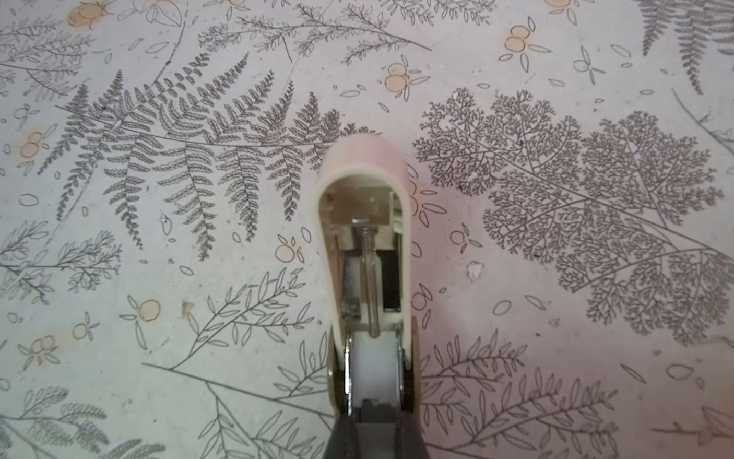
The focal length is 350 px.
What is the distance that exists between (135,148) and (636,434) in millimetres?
227

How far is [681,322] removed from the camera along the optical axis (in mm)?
120

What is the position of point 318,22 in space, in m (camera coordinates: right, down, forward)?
(-0.025, -0.101, 0.187)

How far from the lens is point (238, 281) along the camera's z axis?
141 millimetres

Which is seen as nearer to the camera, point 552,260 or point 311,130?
point 552,260

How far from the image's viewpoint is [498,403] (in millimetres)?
116

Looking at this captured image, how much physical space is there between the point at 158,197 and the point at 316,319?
89mm

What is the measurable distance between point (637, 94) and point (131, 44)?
253 mm

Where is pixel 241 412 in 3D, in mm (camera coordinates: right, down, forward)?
(-44, 60, 124)

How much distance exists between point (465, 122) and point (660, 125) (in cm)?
8.2

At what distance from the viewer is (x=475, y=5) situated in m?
0.181

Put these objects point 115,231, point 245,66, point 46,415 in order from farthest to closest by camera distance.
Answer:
point 245,66, point 115,231, point 46,415

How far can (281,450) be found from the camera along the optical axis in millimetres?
118

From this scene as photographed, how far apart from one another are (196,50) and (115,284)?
0.383 ft

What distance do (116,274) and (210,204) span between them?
4.5 centimetres

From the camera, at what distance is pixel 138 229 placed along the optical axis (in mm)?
153

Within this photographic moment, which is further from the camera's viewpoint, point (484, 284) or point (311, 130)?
point (311, 130)

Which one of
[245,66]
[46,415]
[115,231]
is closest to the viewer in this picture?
[46,415]

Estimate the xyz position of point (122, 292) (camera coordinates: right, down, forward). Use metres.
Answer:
(-0.098, 0.024, 0.144)

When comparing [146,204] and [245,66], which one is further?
[245,66]

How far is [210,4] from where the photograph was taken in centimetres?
19.9

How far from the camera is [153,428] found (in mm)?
125

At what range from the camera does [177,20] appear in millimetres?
197
